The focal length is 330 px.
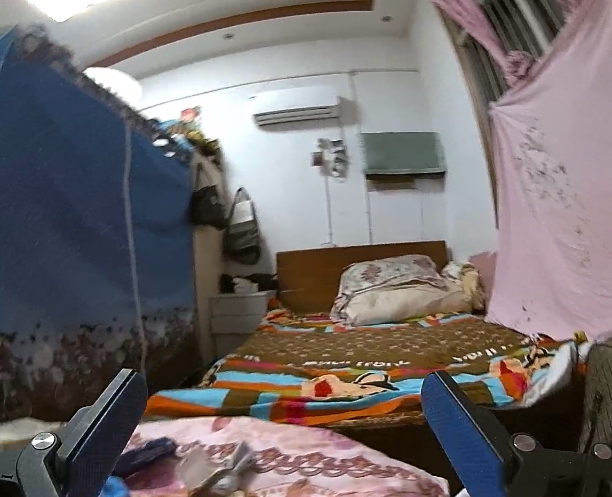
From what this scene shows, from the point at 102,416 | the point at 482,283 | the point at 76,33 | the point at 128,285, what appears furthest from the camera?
the point at 76,33

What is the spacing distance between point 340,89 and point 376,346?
241.4cm

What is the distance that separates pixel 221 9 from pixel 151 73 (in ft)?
3.851

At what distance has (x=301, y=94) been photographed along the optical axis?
270.9 centimetres

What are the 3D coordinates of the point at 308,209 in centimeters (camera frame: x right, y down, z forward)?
(2.0, -33.1, 276.3)

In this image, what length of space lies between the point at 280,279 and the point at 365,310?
2.847 feet

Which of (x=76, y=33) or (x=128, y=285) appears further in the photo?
(x=76, y=33)

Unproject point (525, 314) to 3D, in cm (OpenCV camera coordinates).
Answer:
(106.9, 29.0, 130.3)

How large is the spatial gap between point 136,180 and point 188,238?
0.645 meters

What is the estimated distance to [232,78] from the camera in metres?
2.956

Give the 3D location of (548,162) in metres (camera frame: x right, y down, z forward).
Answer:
(1.106, -0.413, 1.154)

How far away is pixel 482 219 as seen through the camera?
1.973 m

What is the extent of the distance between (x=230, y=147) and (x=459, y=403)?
10.020 feet

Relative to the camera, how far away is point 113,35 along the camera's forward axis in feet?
7.997

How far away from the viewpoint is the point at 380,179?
2728 mm

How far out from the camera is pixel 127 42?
8.490 feet

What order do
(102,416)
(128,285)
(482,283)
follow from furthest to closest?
(482,283) > (128,285) > (102,416)

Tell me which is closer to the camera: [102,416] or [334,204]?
[102,416]

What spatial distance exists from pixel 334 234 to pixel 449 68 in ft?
5.491

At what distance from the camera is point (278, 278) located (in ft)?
8.646

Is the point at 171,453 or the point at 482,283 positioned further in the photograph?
the point at 482,283

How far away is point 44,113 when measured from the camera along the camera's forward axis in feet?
2.542

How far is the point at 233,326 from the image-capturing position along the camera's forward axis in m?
2.234
